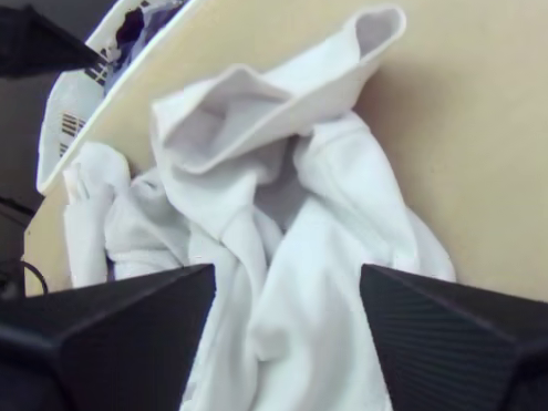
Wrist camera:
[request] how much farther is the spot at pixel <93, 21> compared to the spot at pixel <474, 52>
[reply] ~83.5 cm
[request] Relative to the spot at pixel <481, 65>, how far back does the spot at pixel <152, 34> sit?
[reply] ~40.5 cm
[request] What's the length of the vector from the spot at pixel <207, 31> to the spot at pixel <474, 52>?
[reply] ~30.9 cm
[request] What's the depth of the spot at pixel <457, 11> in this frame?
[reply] ~22.6 cm
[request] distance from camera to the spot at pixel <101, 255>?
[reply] ~28.3 cm
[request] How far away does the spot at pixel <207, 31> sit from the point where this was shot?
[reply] ~41.0 cm
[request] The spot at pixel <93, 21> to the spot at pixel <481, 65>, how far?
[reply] ~122.6 cm
